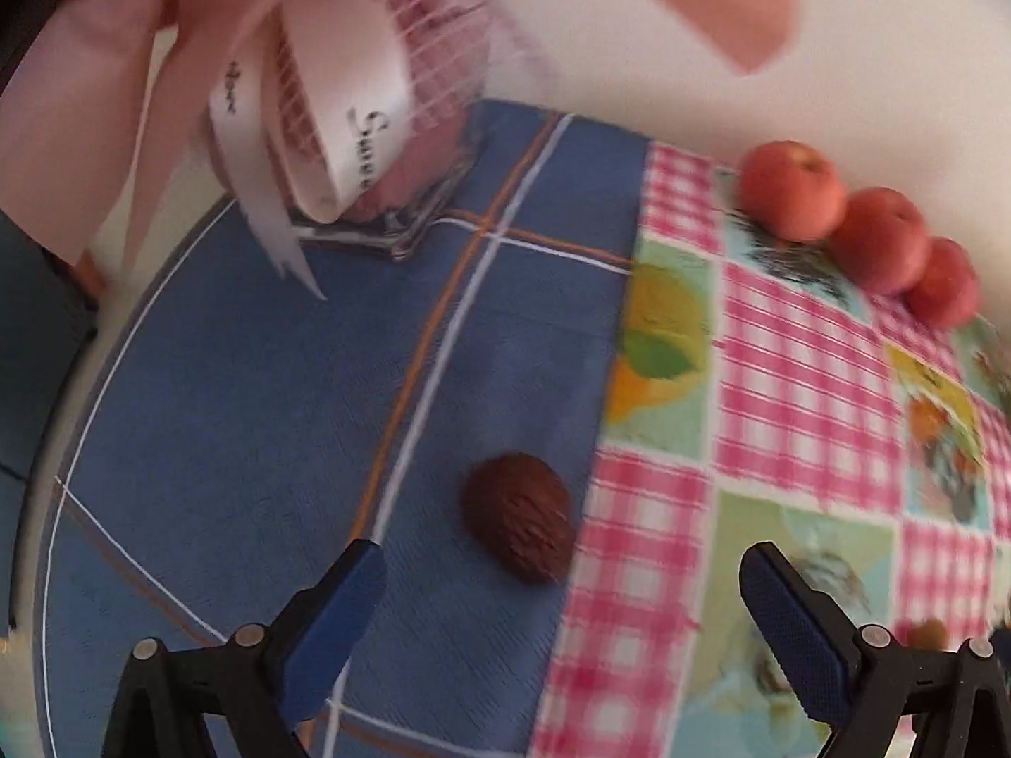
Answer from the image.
<question>Let me know whether the dark brown scaly fruit exceeds 0.02 m in width.</question>
<answer>yes</answer>
<question>Could you estimate how far the dark brown scaly fruit is from the camera, in m? Just the number.</question>
<answer>0.129</answer>
<question>Guess how far the blue cloth is from the lens. (Unit: m) Just the number.</question>
<answer>0.151</answer>
